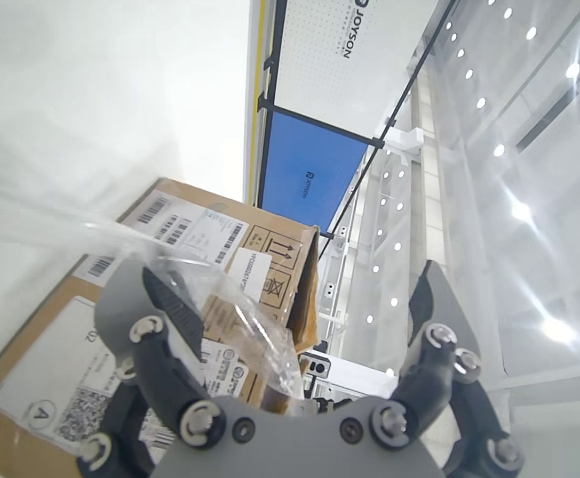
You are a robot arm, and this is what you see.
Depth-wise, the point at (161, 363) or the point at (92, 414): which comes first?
the point at (161, 363)
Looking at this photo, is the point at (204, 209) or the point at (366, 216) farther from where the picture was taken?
the point at (366, 216)
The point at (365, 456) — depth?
around 0.055 m
